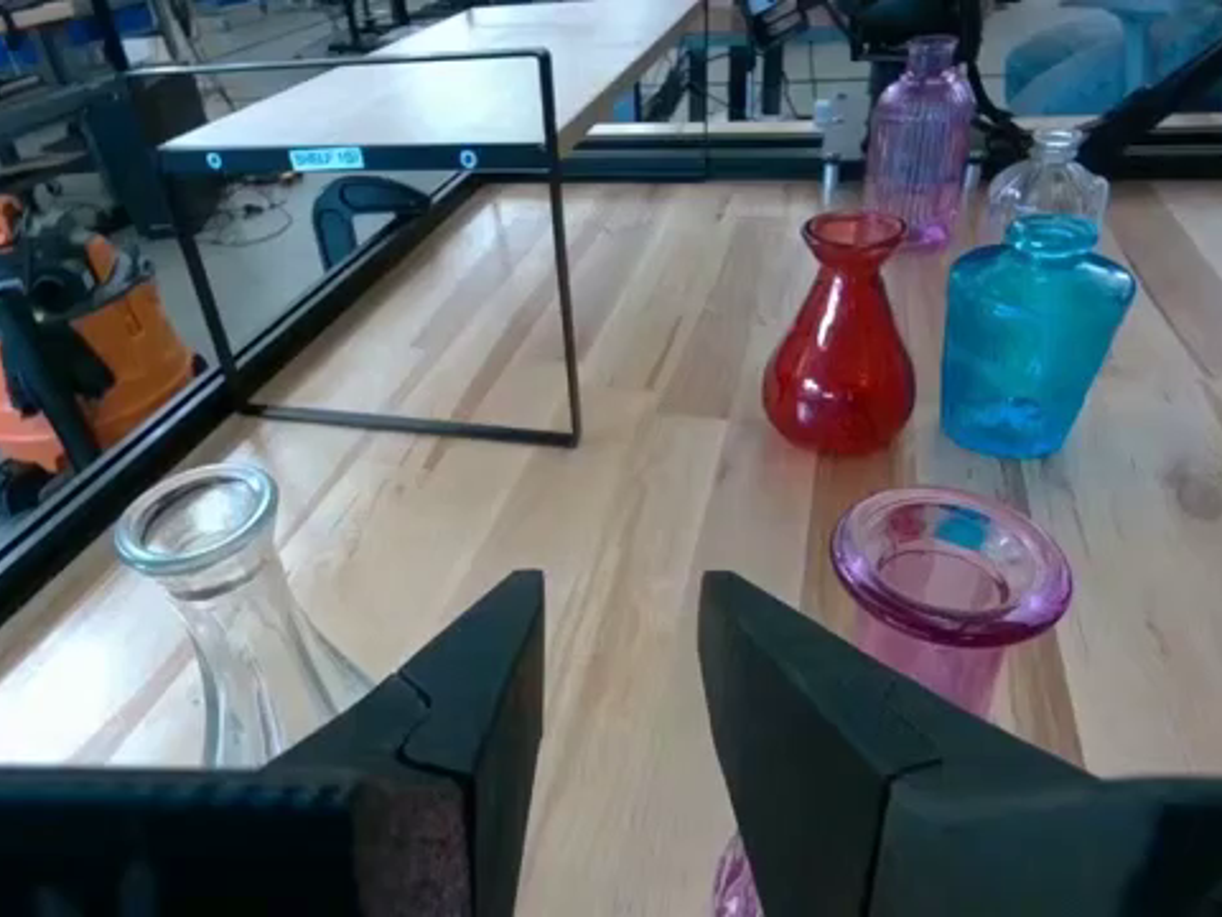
Measure longest side of the blue vase at pixel column 1042, row 294. Measure in m.
Approx. 0.105 m

Grasp planning: width of the blue vase at pixel column 1042, row 294, in m?
Approx. 0.068 m

